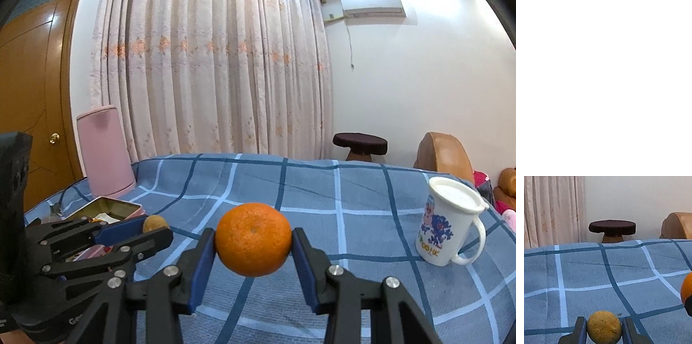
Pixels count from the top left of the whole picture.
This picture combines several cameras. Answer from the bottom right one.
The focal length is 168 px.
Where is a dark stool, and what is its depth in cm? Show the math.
Pixel: (612, 229)
Edges: (589, 231), (635, 231)
Apparent size = 635 - 589 = 46 px
Physical size ≈ 57.7 cm
Distance from the camera = focal length · physical size / apparent size = 168 · 57.7 / 46 = 210.7 cm
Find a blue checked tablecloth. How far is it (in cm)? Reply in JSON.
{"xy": [574, 276], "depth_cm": 34.4}
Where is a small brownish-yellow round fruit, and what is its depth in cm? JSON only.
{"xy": [604, 329], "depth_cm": 11.0}
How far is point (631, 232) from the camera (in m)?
2.027
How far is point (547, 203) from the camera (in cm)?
154.8
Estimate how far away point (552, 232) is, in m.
1.793
